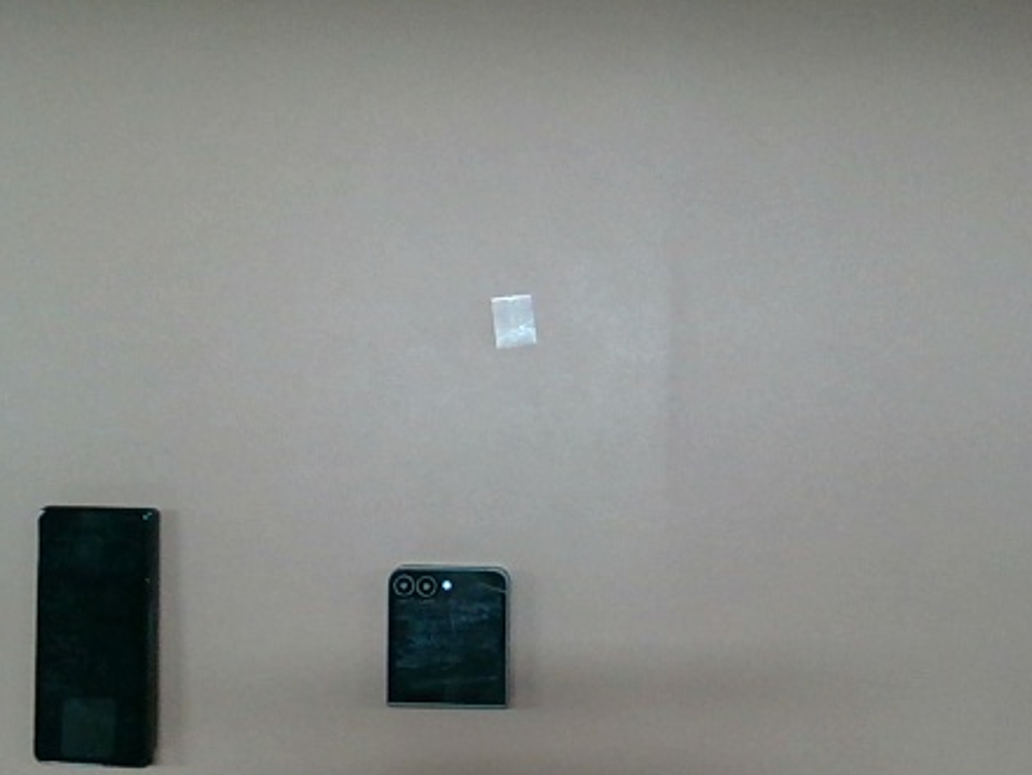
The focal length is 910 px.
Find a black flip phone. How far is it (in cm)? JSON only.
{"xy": [99, 553], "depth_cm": 54.7}
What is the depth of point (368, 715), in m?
0.55
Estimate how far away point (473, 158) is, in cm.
53.4
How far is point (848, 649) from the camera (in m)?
0.54
